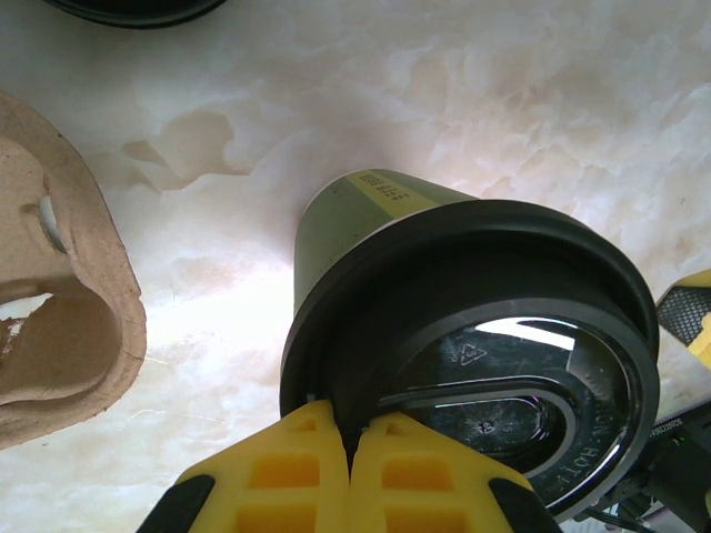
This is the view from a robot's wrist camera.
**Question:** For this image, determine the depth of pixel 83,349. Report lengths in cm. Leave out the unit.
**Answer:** 14.7

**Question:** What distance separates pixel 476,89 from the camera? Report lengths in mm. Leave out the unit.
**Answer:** 201

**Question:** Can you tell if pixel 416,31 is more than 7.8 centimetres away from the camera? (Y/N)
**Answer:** Y

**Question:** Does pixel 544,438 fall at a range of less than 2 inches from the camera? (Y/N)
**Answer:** N

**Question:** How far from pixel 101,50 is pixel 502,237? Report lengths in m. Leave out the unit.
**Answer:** 0.144

